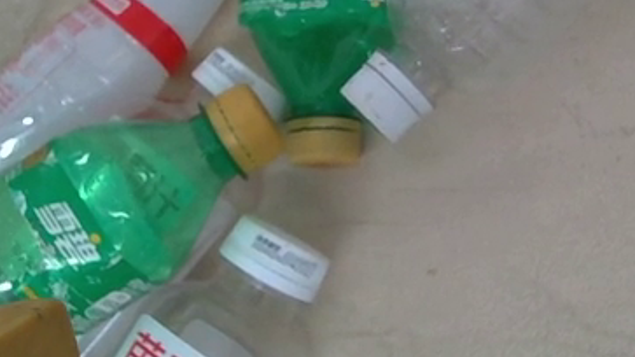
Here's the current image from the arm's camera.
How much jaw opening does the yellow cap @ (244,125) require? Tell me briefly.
The yellow cap @ (244,125): about 1.8cm.
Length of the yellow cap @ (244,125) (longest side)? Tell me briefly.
That's around 2.8cm.
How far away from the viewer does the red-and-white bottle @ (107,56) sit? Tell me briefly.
It's 28.9cm away.
